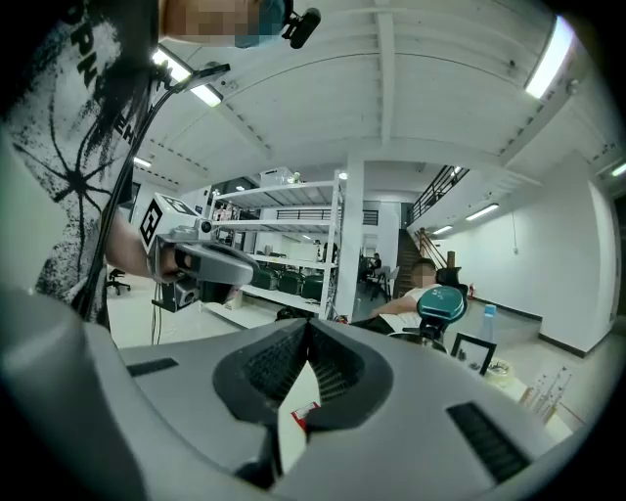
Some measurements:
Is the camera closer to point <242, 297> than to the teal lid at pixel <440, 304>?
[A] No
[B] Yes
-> [A]
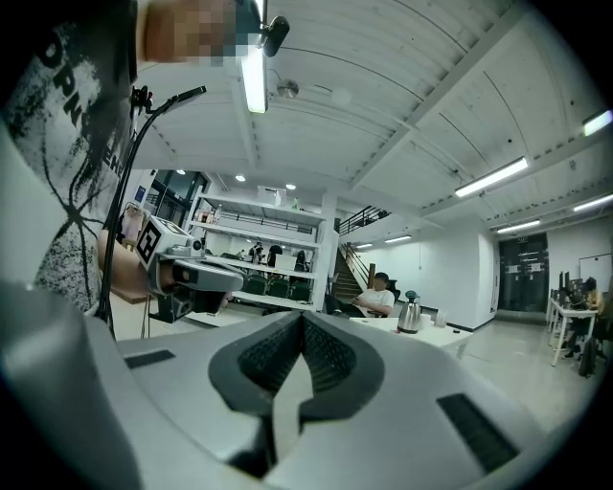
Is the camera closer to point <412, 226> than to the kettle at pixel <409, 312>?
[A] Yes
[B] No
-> [B]
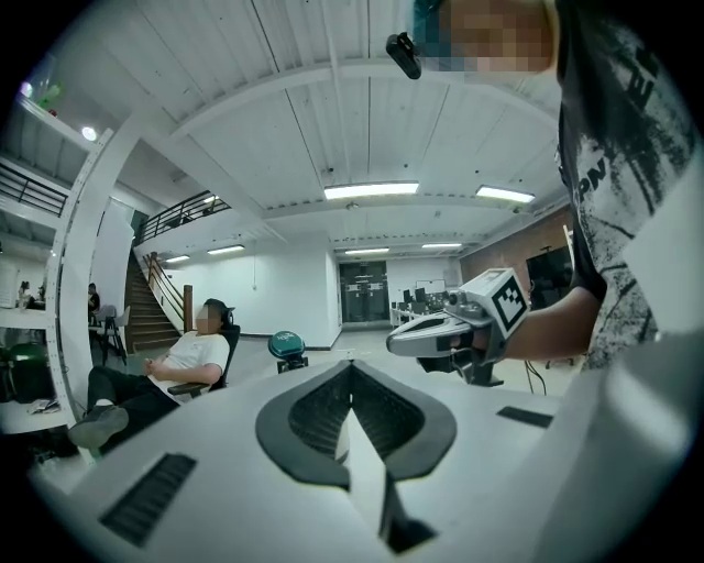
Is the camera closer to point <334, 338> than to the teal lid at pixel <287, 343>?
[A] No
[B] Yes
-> [A]
